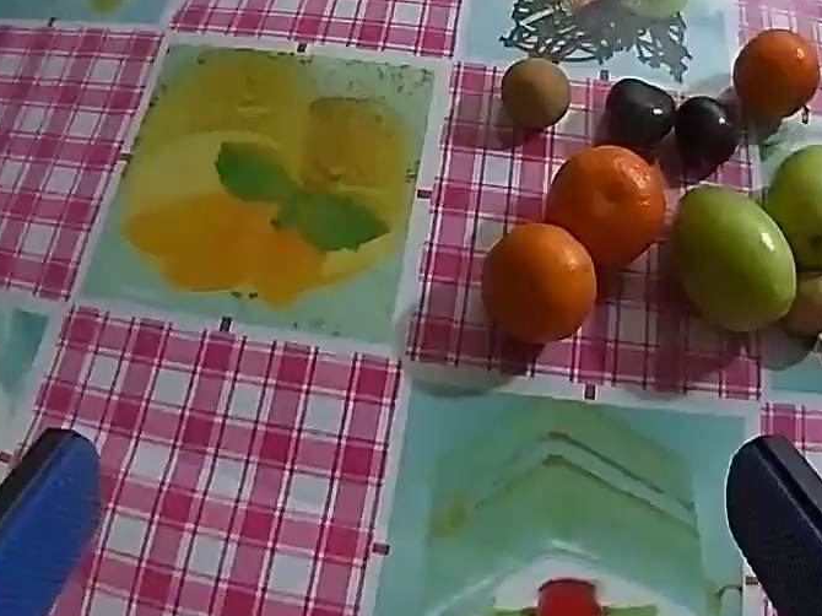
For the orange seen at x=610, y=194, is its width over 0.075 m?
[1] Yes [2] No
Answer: 2
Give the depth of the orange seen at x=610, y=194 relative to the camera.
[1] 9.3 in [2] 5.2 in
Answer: 1
